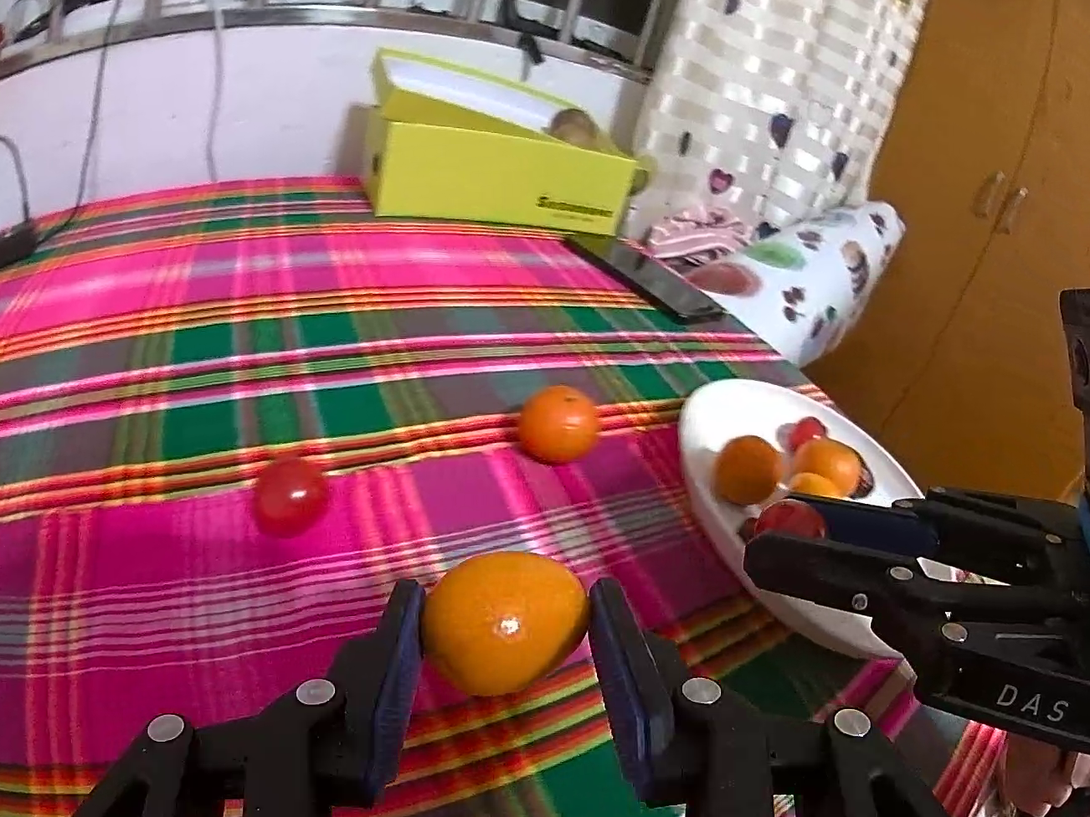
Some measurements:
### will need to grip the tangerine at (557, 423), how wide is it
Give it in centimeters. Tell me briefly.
The estimated width of the tangerine at (557, 423) is 3.8 cm.

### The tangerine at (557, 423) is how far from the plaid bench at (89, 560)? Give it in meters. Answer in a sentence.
The distance separating the plaid bench at (89, 560) and the tangerine at (557, 423) is roughly 0.204 m.

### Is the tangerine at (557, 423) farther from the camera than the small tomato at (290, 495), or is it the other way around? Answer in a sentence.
As for the tangerine at (557, 423) and the small tomato at (290, 495), the farther away is the tangerine.

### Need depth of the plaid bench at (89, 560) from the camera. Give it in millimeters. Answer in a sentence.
The camera is separated from the plaid bench at (89, 560) by 146 mm.

